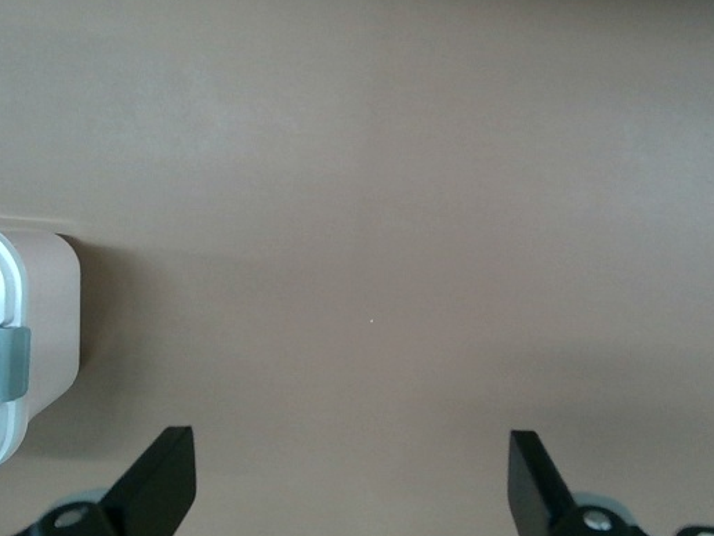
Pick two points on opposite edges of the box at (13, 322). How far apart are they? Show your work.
Real span ~ 20.2 cm
Opposite edges: (13, 231), (13, 452)
Apparent span = 452 - 231 = 221 px
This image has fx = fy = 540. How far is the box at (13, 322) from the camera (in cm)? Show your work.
Distance from the camera = focal length * real span / apparent span = 540 * 20.2 / 221 = 49.4 cm
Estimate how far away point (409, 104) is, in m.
0.597
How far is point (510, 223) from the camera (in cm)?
60.7
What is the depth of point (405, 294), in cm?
61.2
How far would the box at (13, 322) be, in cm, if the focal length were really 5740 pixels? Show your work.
Distance from the camera = focal length * real span / apparent span = 5740 * 20.2 / 221 = 524.7 cm
